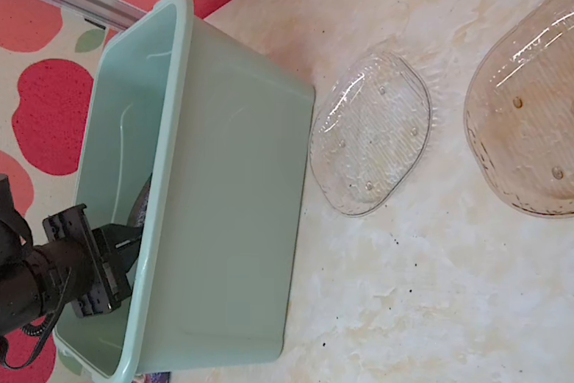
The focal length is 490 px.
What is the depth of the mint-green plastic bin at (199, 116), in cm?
43.7
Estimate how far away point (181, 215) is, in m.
0.45
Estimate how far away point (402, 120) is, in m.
0.47
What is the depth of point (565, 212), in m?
0.34
